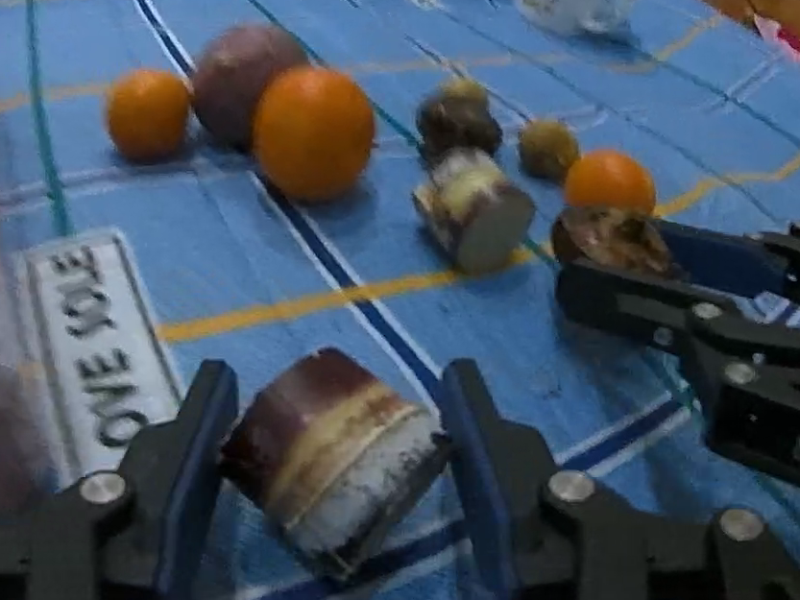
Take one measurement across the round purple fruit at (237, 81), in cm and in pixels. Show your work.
Real size: about 5.1 cm
Opposite edges: (204, 131), (276, 25)
Size in pixels = sqrt((276 - 204)^2 + (131 - 25)^2) = 128 px
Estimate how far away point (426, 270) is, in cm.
19.1
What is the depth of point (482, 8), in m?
0.481
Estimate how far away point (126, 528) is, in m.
0.071
